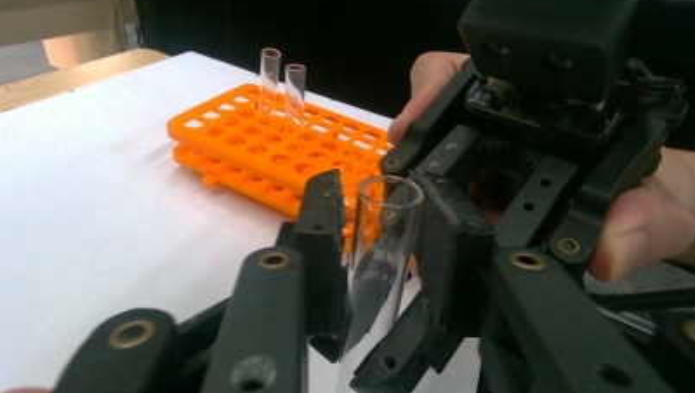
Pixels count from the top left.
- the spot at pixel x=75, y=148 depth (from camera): 34.9 cm
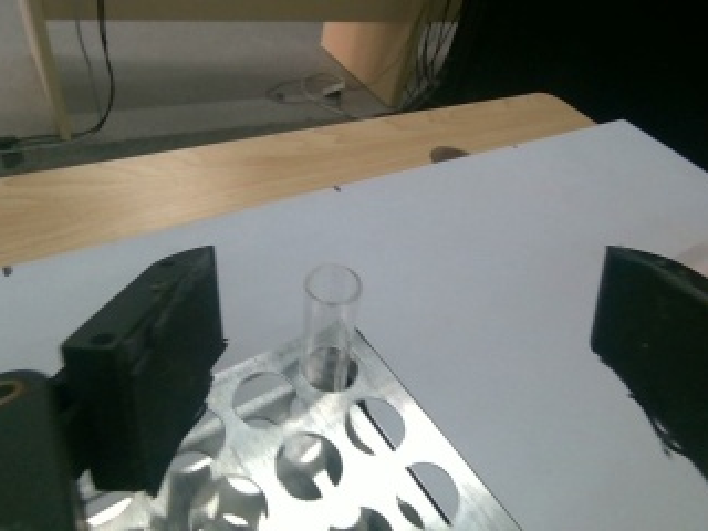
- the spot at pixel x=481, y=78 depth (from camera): 140.6 cm
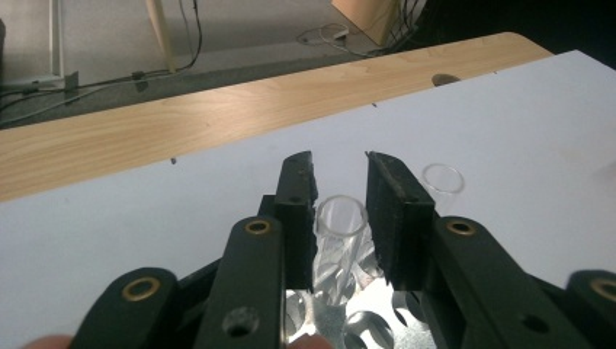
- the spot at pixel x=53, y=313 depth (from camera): 17.2 cm
